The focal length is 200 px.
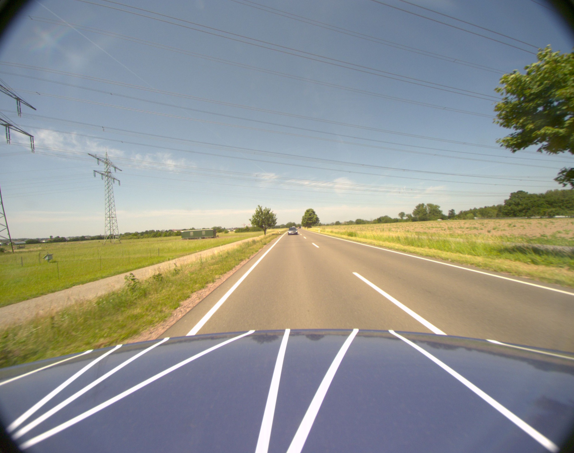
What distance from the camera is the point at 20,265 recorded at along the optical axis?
2121 cm

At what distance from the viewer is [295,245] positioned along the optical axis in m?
17.3

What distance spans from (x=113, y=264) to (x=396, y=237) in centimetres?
2552

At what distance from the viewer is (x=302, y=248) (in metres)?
15.1

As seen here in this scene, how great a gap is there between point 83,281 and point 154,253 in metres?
14.7

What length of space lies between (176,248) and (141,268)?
17315mm

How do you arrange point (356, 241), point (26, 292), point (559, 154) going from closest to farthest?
point (559, 154)
point (26, 292)
point (356, 241)

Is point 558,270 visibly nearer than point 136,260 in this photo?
Yes

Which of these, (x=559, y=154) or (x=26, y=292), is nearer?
(x=559, y=154)

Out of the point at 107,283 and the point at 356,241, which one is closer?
the point at 107,283

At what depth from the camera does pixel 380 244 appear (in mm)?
15493

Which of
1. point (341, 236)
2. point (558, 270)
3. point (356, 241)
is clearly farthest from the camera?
point (341, 236)

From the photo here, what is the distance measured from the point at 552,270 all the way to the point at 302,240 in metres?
19.0

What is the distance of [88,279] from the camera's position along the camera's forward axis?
1205 cm

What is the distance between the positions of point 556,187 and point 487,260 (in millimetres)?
3088

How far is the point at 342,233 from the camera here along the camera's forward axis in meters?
32.0

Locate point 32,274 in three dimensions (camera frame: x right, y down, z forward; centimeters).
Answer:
(-1866, 336, 1470)

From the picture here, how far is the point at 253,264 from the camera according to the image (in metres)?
9.21

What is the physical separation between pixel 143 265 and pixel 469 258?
2081 cm

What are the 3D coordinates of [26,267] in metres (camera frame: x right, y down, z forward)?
(-24.51, 3.63, 18.84)

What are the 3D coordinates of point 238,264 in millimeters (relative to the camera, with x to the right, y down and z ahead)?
(-2314, 1667, 9416)

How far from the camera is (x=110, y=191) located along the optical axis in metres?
70.0

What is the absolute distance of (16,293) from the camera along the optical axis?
9883 millimetres
